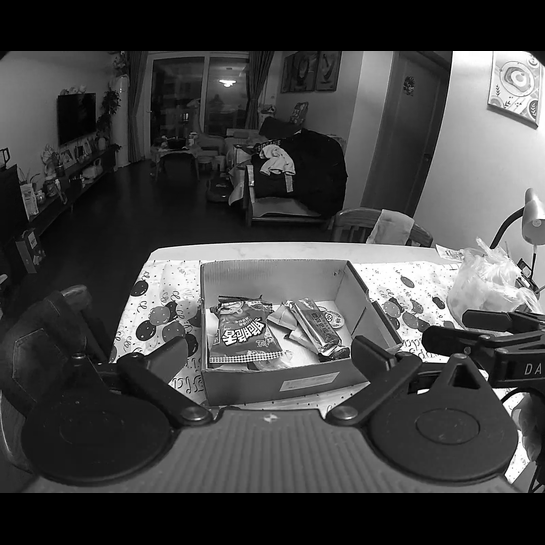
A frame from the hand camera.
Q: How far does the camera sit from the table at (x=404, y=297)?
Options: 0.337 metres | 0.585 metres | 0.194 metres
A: 0.585 metres
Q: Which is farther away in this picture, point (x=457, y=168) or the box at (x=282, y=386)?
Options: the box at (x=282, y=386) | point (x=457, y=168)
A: point (x=457, y=168)
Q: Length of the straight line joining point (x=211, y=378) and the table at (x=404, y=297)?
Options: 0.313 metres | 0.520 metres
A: 0.520 metres
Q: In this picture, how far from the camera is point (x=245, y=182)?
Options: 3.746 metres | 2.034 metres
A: 2.034 metres
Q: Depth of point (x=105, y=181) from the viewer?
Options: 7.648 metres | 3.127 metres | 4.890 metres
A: 3.127 metres
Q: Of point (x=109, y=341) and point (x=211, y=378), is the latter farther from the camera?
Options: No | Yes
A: No
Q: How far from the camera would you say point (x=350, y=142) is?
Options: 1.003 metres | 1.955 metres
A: 1.955 metres
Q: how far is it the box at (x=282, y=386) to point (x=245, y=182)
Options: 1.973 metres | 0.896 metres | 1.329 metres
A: 1.973 metres
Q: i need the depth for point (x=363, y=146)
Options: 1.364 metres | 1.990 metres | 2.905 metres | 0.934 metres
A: 1.990 metres
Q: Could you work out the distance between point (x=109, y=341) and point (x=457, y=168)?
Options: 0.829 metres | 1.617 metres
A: 1.617 metres
